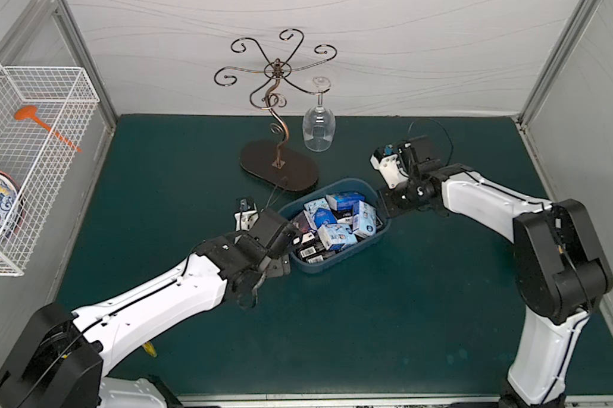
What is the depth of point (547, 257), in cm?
52.2
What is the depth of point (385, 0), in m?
0.983
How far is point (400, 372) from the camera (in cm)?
82.4
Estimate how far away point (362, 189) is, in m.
1.020
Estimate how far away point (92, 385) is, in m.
0.416
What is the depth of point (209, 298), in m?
0.563
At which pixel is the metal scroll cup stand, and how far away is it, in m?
(280, 163), 1.111 m
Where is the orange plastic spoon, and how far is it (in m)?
(27, 112), 0.794 m
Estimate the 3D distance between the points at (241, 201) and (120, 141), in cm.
61.9
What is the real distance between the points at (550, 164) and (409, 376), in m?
0.715
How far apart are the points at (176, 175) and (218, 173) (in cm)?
11.1
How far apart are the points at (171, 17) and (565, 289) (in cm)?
93.2
